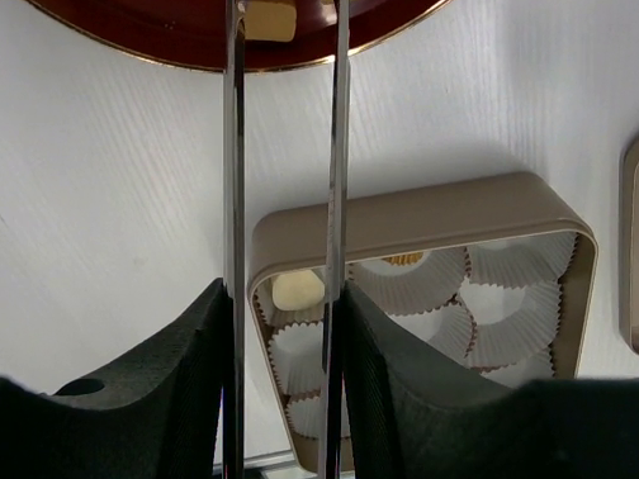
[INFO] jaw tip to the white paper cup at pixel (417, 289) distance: 18.3 cm.
